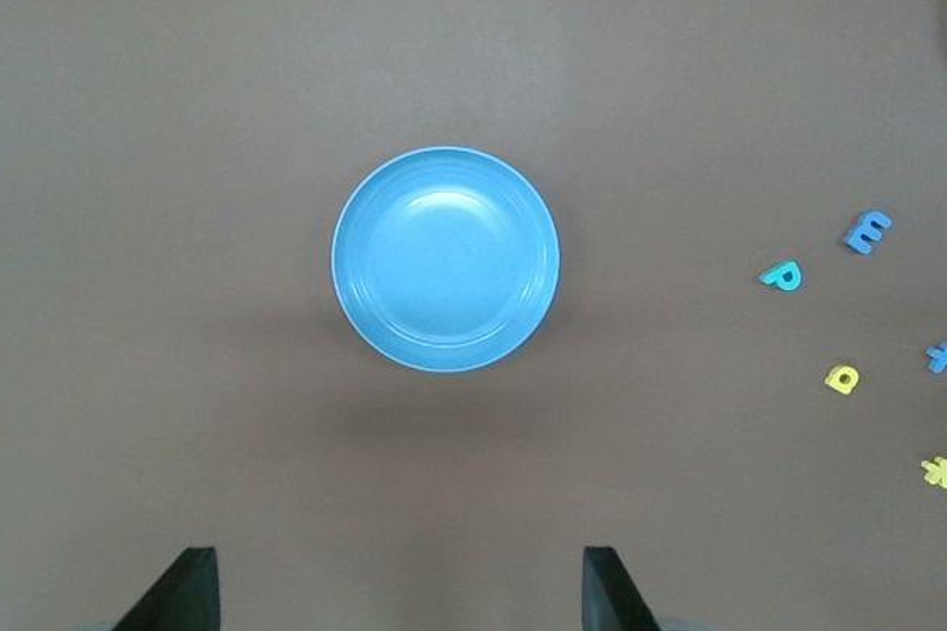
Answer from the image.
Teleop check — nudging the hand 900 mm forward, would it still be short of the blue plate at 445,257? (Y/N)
N
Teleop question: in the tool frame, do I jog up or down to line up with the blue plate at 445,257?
up
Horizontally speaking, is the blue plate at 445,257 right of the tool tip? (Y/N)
Y
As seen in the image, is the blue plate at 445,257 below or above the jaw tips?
above
